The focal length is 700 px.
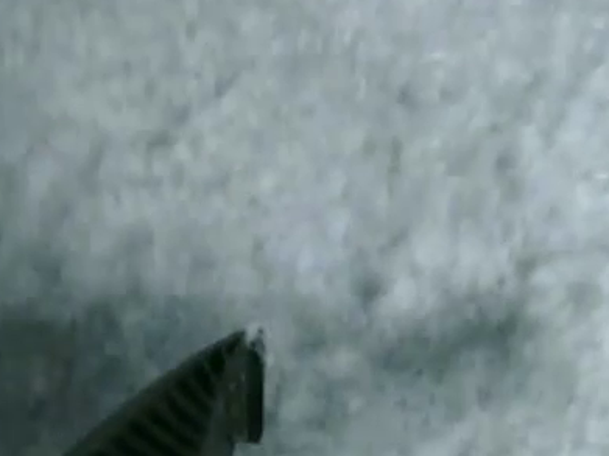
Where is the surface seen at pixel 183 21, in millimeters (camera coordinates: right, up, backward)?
(-25, 43, -147)

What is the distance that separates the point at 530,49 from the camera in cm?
15.1

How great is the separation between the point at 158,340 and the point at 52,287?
23 millimetres

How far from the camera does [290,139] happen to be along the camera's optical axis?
14.4cm

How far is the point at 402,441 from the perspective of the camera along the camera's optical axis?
5.38 inches

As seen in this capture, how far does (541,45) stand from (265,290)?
8.0 cm

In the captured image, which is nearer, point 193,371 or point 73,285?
point 193,371

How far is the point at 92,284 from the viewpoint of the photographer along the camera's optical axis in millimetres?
137

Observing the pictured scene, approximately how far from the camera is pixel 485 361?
5.51 inches

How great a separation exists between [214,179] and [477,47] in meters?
0.06

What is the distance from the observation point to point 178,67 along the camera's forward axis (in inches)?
5.72

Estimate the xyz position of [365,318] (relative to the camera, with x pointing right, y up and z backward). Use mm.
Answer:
(12, -18, -140)

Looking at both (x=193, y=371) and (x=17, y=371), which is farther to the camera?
(x=17, y=371)

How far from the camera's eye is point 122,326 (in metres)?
0.14

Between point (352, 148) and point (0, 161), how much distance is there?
2.77 inches

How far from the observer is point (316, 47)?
0.484 feet

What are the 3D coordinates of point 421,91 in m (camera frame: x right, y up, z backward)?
(0.025, 0.029, -0.147)

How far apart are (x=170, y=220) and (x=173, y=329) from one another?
0.070ft

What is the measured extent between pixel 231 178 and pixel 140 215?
1.9cm

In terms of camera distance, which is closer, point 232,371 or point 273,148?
point 232,371

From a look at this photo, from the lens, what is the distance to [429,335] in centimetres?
14.0
